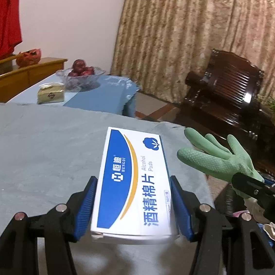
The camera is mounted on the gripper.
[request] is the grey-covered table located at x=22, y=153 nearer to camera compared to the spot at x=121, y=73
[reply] Yep.
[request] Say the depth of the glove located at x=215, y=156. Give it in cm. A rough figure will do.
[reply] Close to 16 centimeters.
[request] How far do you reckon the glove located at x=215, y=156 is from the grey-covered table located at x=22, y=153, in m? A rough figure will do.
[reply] They're about 0.41 meters apart.
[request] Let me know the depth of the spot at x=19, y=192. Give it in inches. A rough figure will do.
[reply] Its depth is about 9 inches.
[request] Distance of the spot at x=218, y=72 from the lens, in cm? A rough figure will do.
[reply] About 145 centimeters.
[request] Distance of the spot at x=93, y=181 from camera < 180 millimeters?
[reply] Yep.
